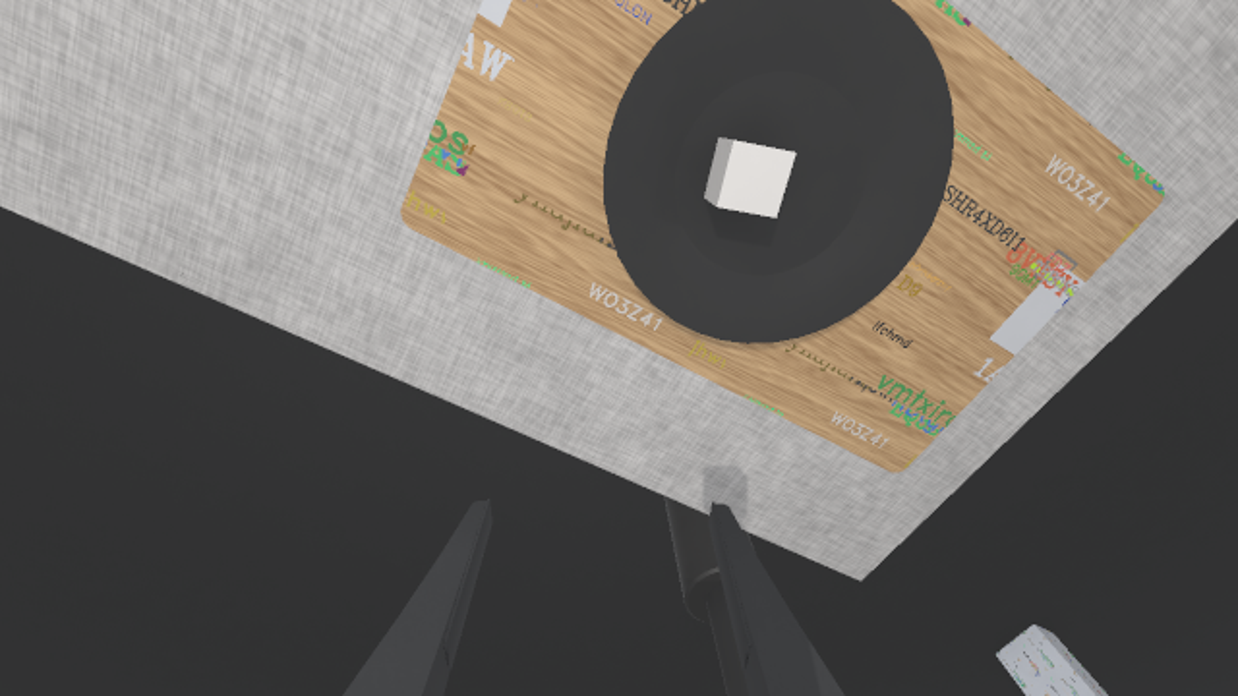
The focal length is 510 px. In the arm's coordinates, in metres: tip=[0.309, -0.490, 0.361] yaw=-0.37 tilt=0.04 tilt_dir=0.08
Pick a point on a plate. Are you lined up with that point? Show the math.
Plate: at (842, 182)
Where the gripper would land: (594, 243)
Error right in the picture: about 0.184 m
Error up in the picture: about 0.050 m
Picture right, in the arm's axes = (cos(yaw), sin(yaw)) = (cos(-0.37), sin(-0.37)) = (0.932, -0.362)
Picture up, in the arm's axes = (-sin(yaw), cos(yaw)) = (0.362, 0.932)
Move = error right * picture right + error up * picture up = 0.184 * (0.932, -0.362) + 0.050 * (0.362, 0.932) = (0.190, -0.020) m
Goal = tip + move = (0.309, -0.490) + (0.190, -0.020) = (0.499, -0.510) m
Length of the move = sqrt(0.190^2 + (-0.020)^2) = 0.191 m
Lined up (within 0.02 m)? 0.191 >= 0.02, so no
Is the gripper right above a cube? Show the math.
Cube: at (749, 176)
Where the gripper would land: (594, 243)
Error right in the picture: about 0.100 m
Error up in the picture: about 0.056 m
Picture right, in the arm's axes = (cos(yaw), sin(yaw)) = (cos(-0.37), sin(-0.37)) = (0.932, -0.362)
Picture up, in the arm's axes = (-sin(yaw), cos(yaw)) = (0.362, 0.932)
Move = error right * picture right + error up * picture up = 0.100 * (0.932, -0.362) + 0.056 * (0.362, 0.932) = (0.113, 0.016) m
Goal = tip + move = (0.309, -0.490) + (0.113, 0.016) = (0.422, -0.474) m
Length of the move = sqrt(0.113^2 + 0.016^2) = 0.114 m
Lined up (within 0.02 m)? 0.114 >= 0.02, so no
